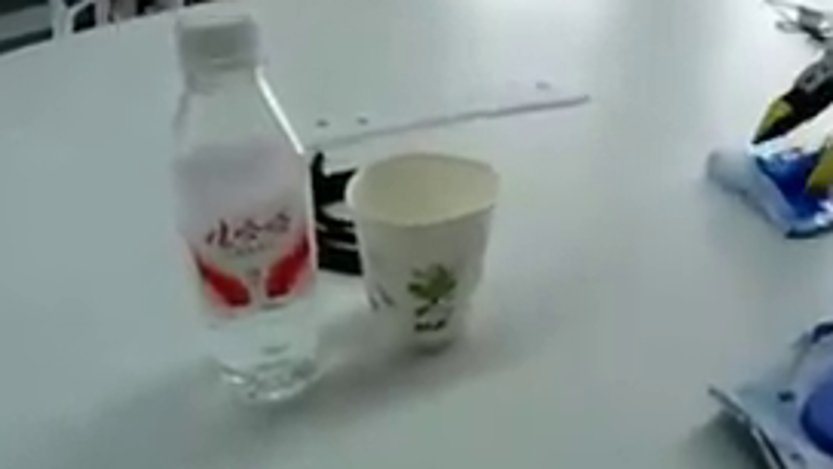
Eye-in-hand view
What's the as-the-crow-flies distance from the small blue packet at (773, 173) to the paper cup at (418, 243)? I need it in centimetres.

32.4 cm.

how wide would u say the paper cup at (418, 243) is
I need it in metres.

0.056 m.

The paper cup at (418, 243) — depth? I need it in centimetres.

28.1 cm.

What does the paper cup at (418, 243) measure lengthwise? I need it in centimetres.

8.9 cm.

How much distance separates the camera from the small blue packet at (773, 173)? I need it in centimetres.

43.2 cm.

